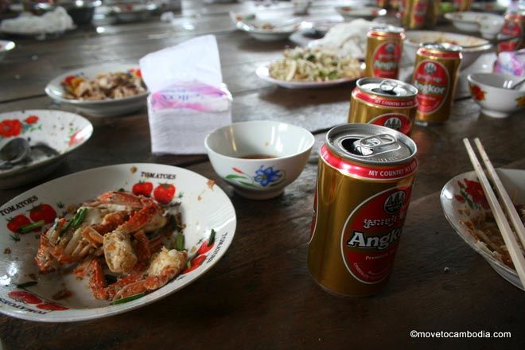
Grasp planning: width of the packet of tissues @ <184, 95>? I need it in inches. Digits only.
=> 3.8
length the gold beer can @ <360, 207> please
I need it in inches. Digits only.
=> 4.8
Hey, how wide's the gold beer can @ <360, 207>? I need it in inches. Digits only.
=> 2.6
